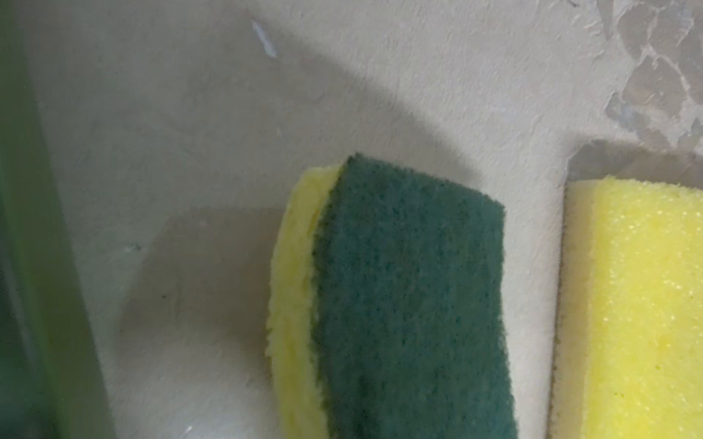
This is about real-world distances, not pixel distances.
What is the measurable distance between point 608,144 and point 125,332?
159 mm

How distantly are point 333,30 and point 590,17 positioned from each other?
9.0cm

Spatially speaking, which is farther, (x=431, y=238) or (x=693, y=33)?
(x=693, y=33)

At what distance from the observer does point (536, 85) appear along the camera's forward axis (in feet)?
0.512

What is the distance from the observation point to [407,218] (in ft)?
0.373

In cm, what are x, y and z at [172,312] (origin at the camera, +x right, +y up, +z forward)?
(-4.4, -2.2, 12.7)

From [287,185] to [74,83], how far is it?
5.2cm

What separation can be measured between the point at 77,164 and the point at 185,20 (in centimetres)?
4.1

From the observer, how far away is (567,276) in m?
0.160

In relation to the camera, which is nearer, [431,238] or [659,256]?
[431,238]

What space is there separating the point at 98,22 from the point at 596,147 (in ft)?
0.492

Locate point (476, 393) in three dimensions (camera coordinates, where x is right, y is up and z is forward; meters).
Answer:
(0.032, -0.041, 0.119)

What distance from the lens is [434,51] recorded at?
0.476 feet

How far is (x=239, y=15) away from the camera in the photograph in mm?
129

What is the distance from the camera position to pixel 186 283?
0.128 m

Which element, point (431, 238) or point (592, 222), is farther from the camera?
point (592, 222)

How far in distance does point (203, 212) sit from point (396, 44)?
0.068 metres

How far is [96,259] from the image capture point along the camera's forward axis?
4.80 inches

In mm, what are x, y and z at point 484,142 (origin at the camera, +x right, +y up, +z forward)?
(42, 23, 152)

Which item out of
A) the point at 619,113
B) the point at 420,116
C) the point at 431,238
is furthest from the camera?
the point at 619,113

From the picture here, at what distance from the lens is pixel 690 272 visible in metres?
0.153

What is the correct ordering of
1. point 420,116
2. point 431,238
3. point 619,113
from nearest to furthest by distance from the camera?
point 431,238
point 420,116
point 619,113

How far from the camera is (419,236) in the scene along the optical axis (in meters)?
0.115
